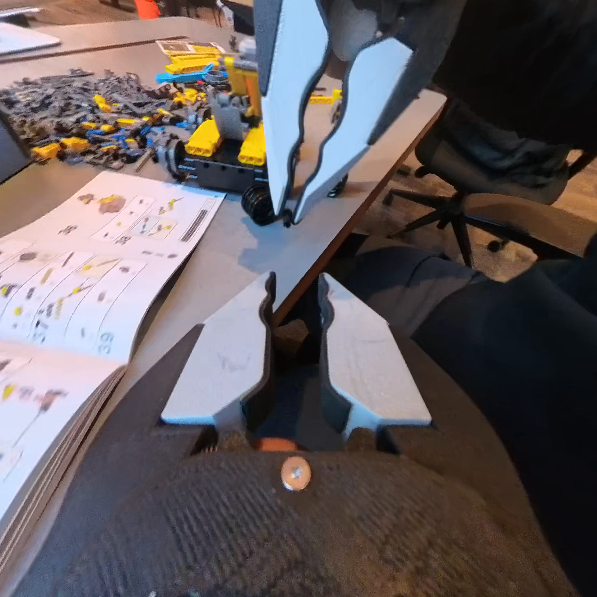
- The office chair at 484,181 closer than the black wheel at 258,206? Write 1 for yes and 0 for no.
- 0
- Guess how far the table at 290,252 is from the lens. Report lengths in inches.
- Estimated at 8.6in.
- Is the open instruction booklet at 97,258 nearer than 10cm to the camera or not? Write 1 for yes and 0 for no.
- 0
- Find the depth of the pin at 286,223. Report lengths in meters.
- Close to 0.172m.
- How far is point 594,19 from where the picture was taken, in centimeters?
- Around 17.4cm.
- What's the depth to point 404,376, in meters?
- It's 0.075m away.
